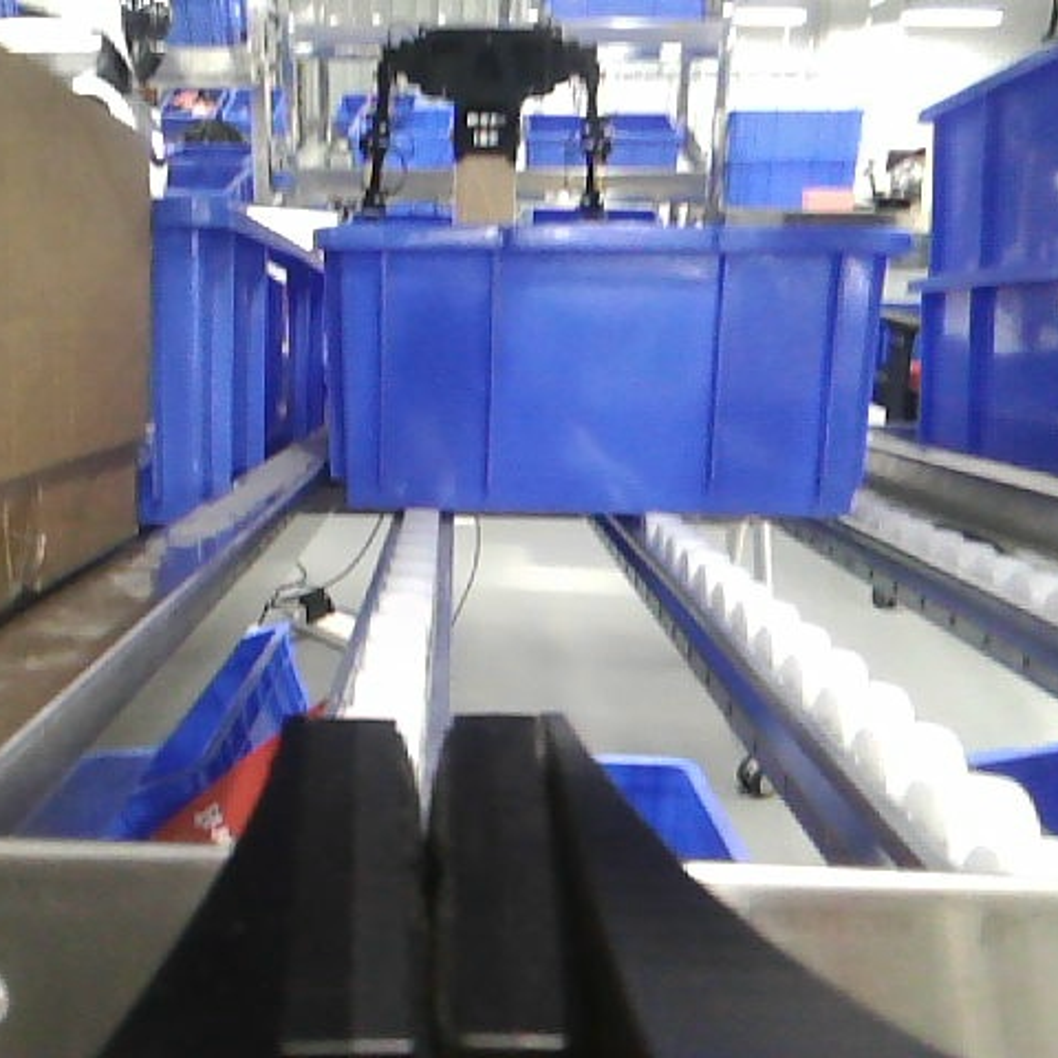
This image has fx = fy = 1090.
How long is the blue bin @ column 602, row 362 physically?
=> 33.5 centimeters
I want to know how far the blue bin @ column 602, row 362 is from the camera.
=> 66.1 centimeters
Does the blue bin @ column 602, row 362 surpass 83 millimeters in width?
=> yes
